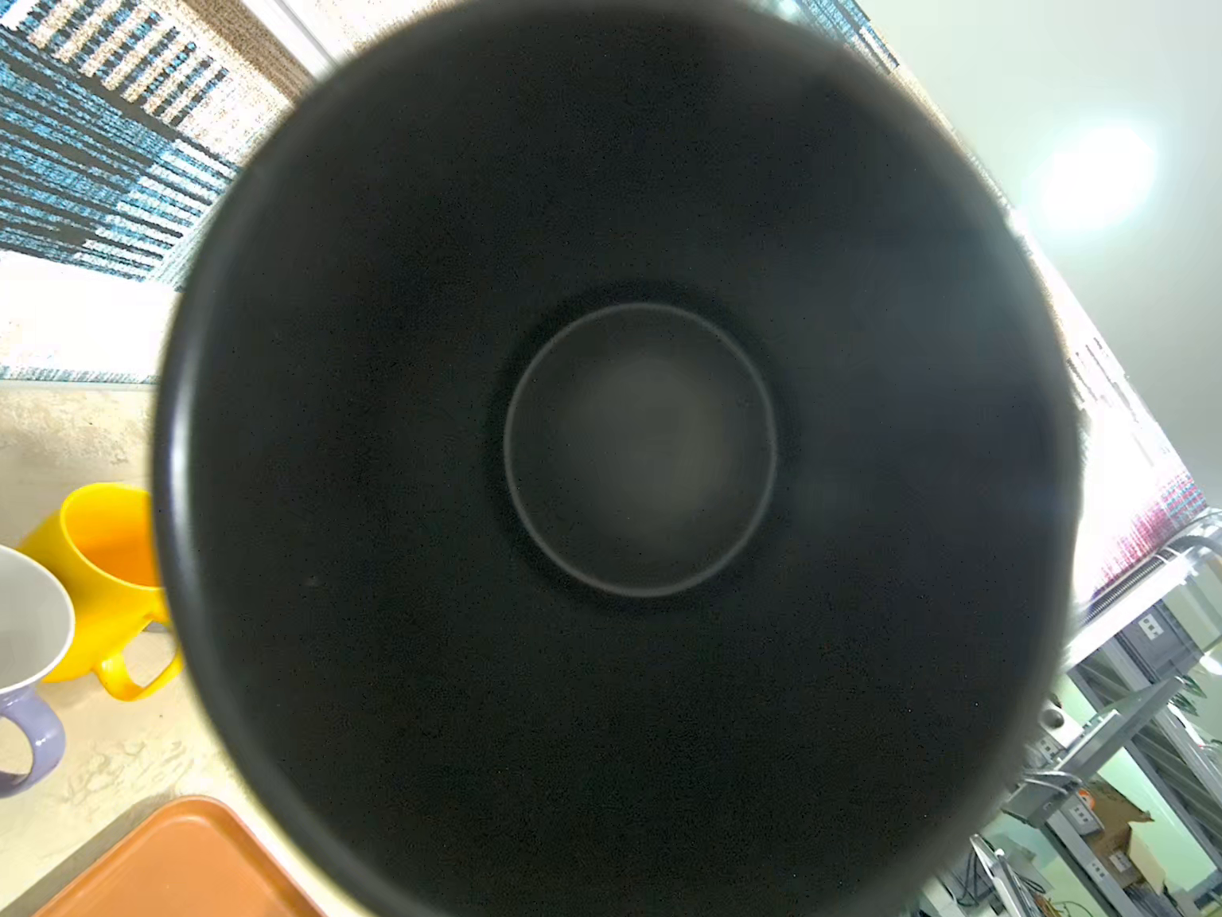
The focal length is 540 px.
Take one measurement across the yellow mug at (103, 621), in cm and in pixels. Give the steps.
Real size ≈ 12.9 cm
Endpoints: (78, 489), (119, 699)
Size in pixels = √((119 - 78)² + (699 - 489)²) = 214 px
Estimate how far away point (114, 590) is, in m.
0.313
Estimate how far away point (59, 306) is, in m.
0.465
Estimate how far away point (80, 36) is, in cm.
33.3
